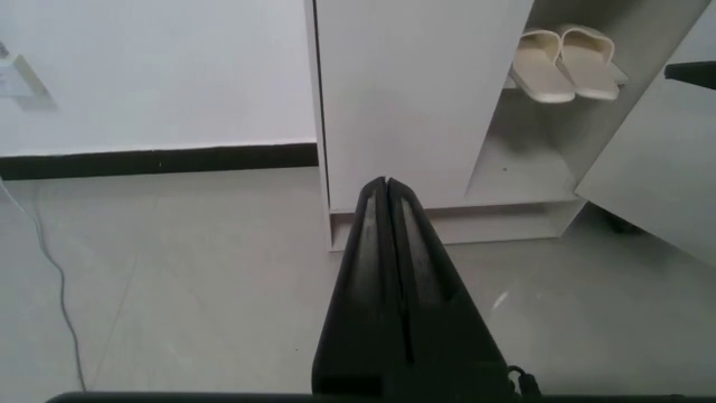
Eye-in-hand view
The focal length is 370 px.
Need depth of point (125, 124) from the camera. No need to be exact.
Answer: 835 millimetres.
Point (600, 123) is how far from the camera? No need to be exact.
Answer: 670 millimetres.
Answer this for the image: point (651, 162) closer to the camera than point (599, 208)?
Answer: Yes.
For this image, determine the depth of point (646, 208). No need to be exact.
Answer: 666 millimetres.
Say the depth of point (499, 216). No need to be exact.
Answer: 873 millimetres.
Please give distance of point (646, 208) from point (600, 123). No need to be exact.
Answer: 180 millimetres.
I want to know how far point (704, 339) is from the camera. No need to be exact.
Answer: 740 millimetres.
